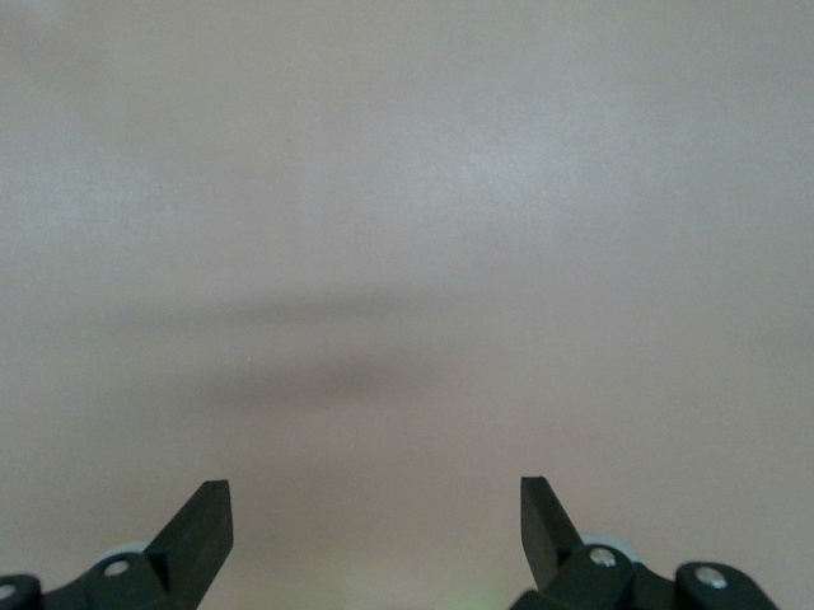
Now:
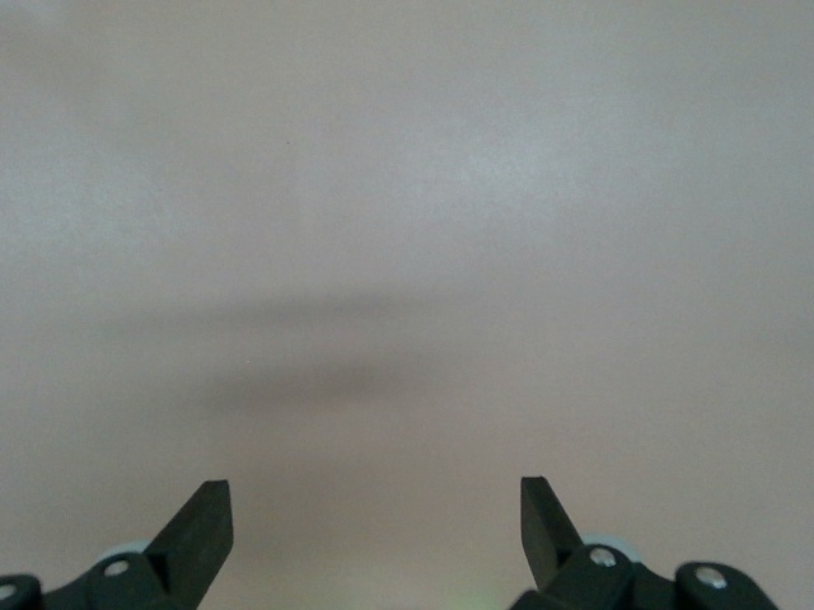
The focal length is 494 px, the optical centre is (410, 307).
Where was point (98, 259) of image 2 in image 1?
[98, 257]
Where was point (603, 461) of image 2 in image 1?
[604, 461]
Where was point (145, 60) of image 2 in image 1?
[146, 57]
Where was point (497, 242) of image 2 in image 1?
[498, 240]
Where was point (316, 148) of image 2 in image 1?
[316, 145]
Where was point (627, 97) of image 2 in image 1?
[628, 95]
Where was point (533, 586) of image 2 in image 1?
on the gripper
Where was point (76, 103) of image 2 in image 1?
[77, 100]
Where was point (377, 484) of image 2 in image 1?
[377, 483]
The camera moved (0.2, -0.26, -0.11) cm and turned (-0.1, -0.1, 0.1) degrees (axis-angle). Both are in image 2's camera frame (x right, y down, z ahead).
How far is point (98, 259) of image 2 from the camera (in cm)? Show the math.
In image 1: (98, 257)
Lens distortion: small
With the camera's turn undone = (98, 257) rotated by (0.1, 0.1, -0.1) degrees = (99, 257)
Parallax in y = 257 - 259 = -2 px, too small to triangulate
Depth ~ 60.6 cm
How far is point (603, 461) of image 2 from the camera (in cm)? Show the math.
In image 1: (604, 461)
Lens distortion: small
With the camera's turn undone = (604, 461) rotated by (0.1, 0.1, -0.1) degrees = (605, 460)
Parallax in x = 605 - 603 = 2 px, too small to triangulate
Depth ~ 63.3 cm
